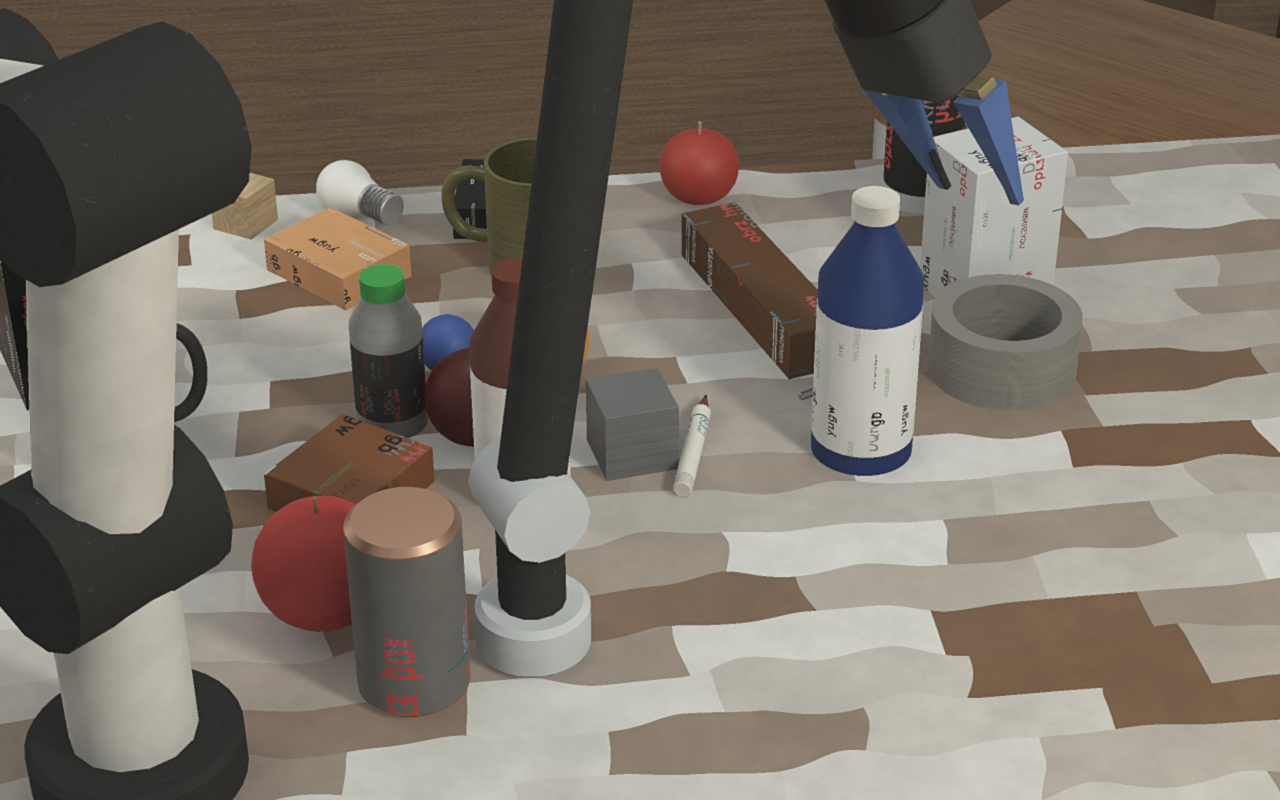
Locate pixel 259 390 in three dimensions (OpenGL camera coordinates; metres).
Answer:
(-0.266, 0.007, -1.643)

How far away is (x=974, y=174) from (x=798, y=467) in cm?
25.6

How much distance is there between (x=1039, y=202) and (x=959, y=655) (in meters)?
0.422

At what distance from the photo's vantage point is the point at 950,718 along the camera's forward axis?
53.27 inches

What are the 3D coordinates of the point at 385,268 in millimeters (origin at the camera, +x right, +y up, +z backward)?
(-169, 87, -1554)

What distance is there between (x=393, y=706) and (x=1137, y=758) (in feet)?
1.390

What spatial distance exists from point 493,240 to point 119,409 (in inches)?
25.78

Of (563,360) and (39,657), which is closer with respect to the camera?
(563,360)

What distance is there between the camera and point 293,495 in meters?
1.504

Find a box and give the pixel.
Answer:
(985,216)

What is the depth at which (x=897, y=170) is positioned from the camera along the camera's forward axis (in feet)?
6.043

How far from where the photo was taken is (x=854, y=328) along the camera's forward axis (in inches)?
58.81

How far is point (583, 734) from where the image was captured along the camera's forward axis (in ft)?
4.405

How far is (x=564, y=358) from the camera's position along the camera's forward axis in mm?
1284

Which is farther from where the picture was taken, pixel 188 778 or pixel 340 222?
pixel 340 222

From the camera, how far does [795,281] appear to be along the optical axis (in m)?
1.691

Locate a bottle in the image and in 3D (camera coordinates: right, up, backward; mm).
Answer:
(867, 343), at (145, 36, -1497)

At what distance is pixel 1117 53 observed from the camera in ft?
8.666

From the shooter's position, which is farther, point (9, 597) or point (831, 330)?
point (831, 330)
